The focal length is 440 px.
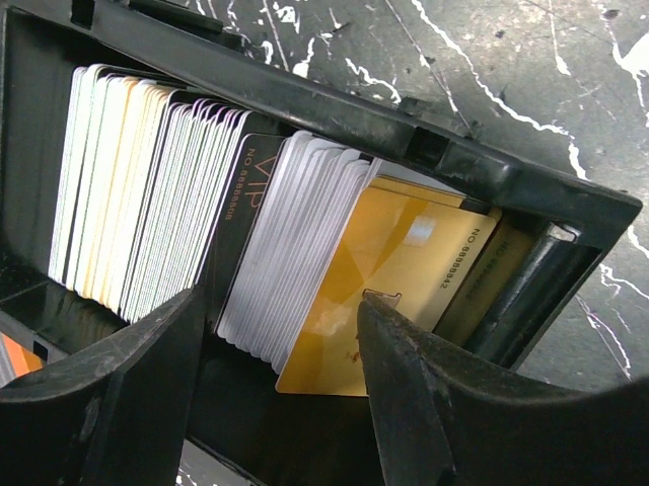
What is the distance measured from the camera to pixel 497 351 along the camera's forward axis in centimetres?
13.4

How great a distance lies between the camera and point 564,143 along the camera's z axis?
0.497 feet

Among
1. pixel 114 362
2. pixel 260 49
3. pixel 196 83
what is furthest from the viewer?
pixel 260 49

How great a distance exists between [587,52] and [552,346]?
0.102 metres

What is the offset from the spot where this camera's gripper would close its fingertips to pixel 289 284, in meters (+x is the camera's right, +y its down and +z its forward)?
(0.005, -0.007, -0.014)

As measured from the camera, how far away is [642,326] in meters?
0.161

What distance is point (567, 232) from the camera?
4.63 inches

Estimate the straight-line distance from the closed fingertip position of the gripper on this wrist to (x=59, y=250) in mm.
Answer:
82

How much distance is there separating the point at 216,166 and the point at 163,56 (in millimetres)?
33

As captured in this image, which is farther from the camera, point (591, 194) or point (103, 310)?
point (103, 310)

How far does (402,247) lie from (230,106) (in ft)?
0.216

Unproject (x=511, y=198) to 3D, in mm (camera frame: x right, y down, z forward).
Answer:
(42, -10, 102)

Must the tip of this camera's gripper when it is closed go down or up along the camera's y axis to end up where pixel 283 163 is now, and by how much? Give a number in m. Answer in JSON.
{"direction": "up", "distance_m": 0.042}

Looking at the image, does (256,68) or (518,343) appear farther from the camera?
(518,343)

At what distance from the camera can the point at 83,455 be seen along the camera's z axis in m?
0.060

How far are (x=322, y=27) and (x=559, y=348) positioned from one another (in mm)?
148

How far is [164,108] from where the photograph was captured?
0.411 ft

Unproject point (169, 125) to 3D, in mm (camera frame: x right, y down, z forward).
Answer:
(-46, -35, 126)

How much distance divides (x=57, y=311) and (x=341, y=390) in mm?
108

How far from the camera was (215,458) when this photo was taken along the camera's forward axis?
0.130m

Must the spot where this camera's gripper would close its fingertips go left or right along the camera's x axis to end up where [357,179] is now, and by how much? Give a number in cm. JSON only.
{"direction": "right", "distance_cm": 2.5}

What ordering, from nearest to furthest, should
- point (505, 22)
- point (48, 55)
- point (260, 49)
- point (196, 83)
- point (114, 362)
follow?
point (114, 362)
point (196, 83)
point (48, 55)
point (505, 22)
point (260, 49)

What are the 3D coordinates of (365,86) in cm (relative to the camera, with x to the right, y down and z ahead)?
(1.5, -5.8, 16.4)

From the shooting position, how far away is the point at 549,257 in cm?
12.1

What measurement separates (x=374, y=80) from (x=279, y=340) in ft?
0.325

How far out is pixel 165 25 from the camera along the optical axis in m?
0.102

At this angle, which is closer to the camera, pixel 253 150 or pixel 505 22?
pixel 253 150
